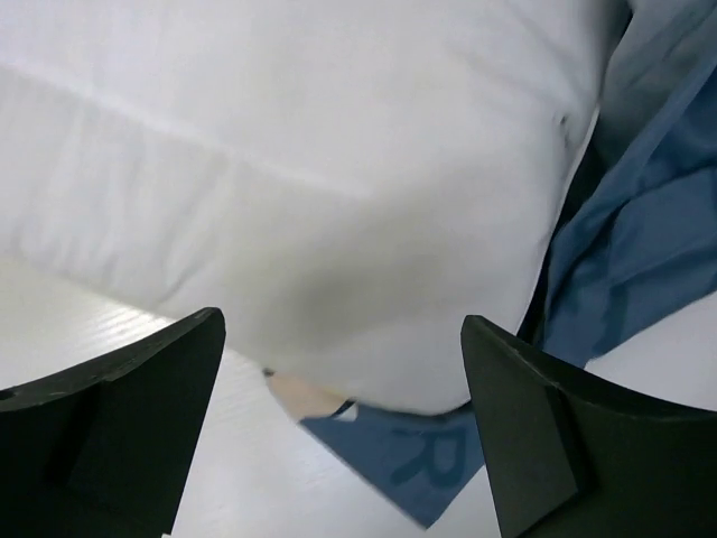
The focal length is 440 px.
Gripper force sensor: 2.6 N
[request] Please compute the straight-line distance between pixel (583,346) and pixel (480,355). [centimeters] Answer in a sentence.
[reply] It's about 21 cm.
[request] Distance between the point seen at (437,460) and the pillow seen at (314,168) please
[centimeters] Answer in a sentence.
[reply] It's about 22 cm.
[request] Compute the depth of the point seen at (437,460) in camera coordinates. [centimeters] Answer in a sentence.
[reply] I'd estimate 30 cm.
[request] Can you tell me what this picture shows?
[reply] Two dark gripper fingers reach toward a large white, pillow-like fabric item lying on a pale surface, with blue fabric beside it and a blue piece bearing a letter partly hidden beneath it.
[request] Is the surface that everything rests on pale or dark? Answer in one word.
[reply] Pale
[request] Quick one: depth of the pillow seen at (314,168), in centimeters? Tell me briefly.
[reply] Somewhere near 21 cm.
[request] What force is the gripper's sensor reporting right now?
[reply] 2.6 N
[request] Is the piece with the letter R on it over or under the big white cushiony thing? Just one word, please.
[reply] Under
